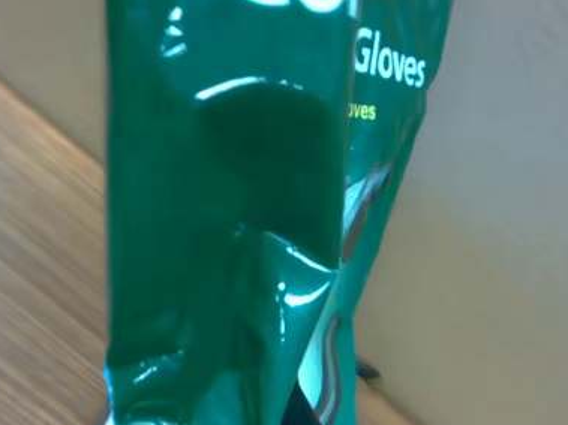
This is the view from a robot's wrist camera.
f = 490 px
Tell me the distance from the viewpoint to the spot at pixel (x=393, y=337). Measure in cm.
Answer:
32.2 cm
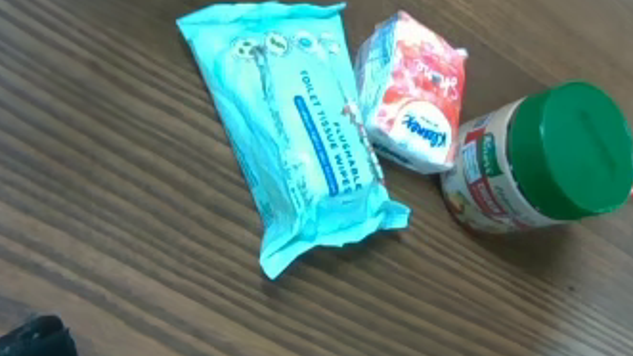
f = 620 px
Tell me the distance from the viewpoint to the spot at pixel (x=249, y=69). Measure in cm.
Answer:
28.1 cm
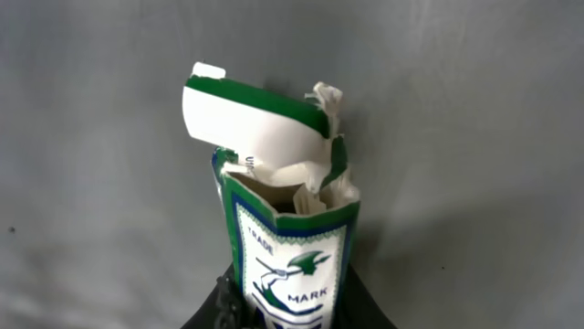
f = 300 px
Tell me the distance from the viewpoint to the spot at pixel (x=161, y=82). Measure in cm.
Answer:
8.9 cm
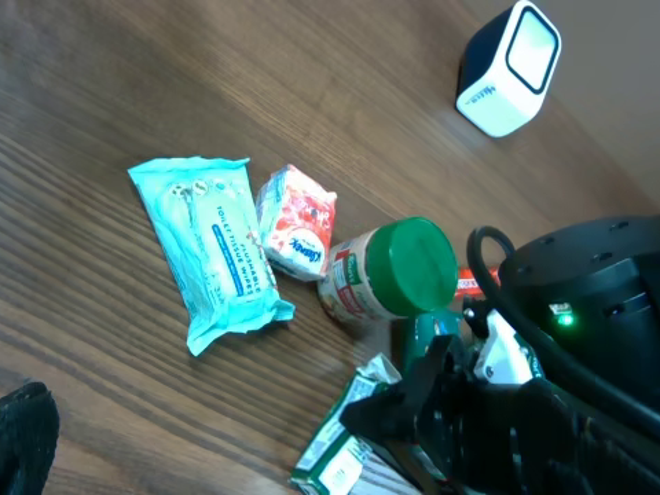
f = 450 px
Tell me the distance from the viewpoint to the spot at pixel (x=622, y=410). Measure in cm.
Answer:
16.6 cm
